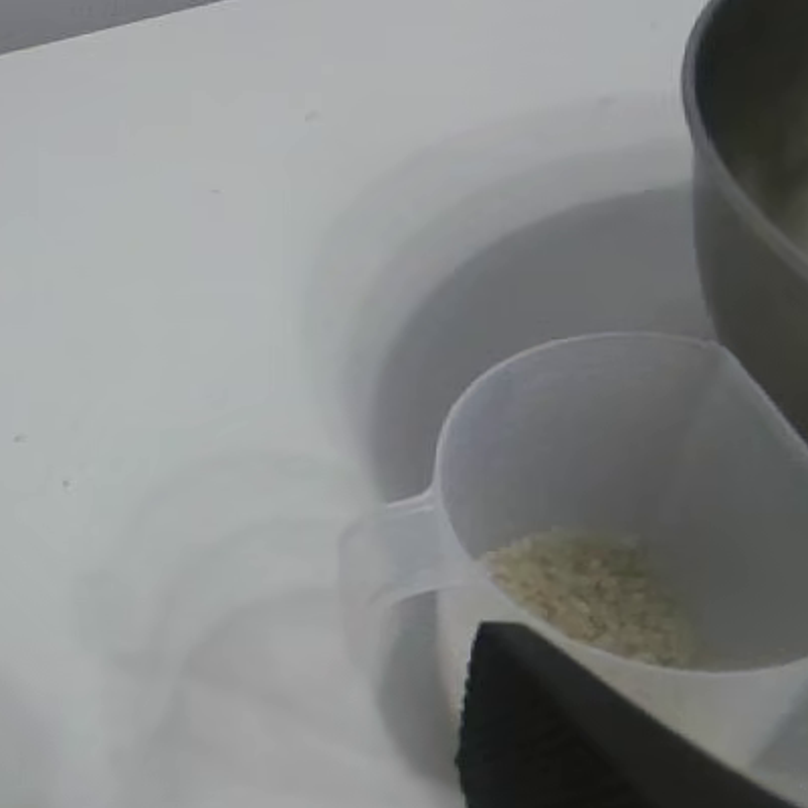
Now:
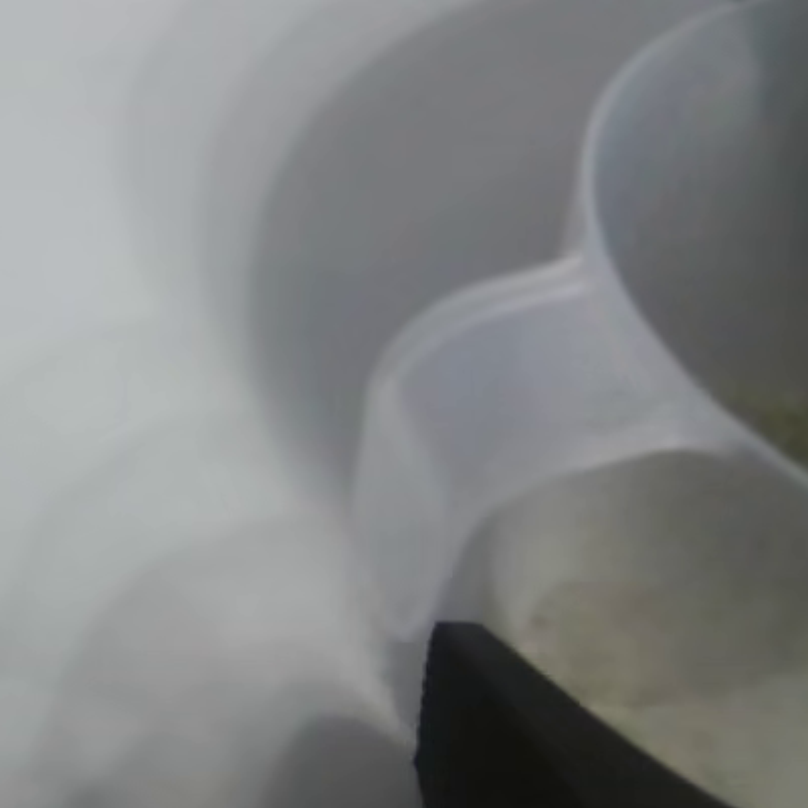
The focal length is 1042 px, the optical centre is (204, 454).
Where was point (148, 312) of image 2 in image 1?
[314, 403]
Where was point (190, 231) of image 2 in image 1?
[348, 352]
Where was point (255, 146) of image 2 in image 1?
[398, 296]
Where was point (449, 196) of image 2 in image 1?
[525, 341]
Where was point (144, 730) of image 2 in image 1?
[286, 648]
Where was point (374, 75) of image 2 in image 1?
[489, 250]
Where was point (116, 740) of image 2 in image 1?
[269, 652]
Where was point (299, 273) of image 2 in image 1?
[416, 386]
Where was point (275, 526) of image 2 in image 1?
[378, 542]
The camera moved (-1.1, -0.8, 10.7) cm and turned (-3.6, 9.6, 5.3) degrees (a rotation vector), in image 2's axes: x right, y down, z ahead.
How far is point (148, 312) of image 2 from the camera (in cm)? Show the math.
Same point in image 1: (314, 403)
Lens distortion: small
With the camera's turn undone = (314, 403) rotated by (3.6, -9.6, -5.3) degrees = (131, 335)
Disparity in y = 335 - 312 = 23 px
Pixels from centre = 335 - 454 = -119 px
Depth = (focal length * move down - pixels from centre * move ahead) / disparity = (1042 * (-0.8) - (-119) * 10.7) / 23 = (-833.6 - (-1273.3)) / 23 = 439.7 / 23 = 19.1 cm
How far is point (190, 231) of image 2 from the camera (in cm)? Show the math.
Same point in image 1: (348, 352)
Lens distortion: small
With the camera's turn undone = (348, 352) rotated by (3.6, -9.6, -5.3) degrees = (160, 282)
Disparity in y = 282 - 231 = 51 px
Pixels from centre = 282 - 454 = -172 px
Depth = (focal length * move down - pixels from centre * move ahead) / disparity = (1042 * (-0.8) - (-172) * 10.7) / 51 = (-833.6 - (-1840.4)) / 51 = 1006.8 / 51 = 19.7 cm
